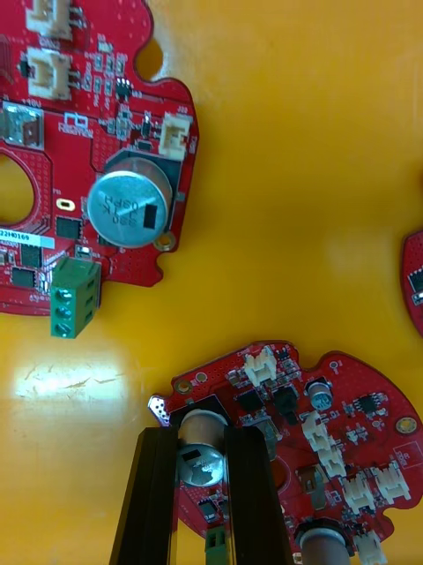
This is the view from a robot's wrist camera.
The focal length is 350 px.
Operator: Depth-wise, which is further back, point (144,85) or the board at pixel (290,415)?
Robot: The farther one is the board at pixel (290,415).
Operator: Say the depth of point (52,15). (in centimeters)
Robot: Close to 6.3 centimeters.
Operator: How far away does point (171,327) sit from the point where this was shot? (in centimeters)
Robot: About 10.7 centimeters from the camera.
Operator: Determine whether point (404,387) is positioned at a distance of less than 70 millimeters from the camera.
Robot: no
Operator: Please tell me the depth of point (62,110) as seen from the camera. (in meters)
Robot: Close to 0.074 meters.
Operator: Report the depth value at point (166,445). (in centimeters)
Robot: 9.6 centimeters, roughly.
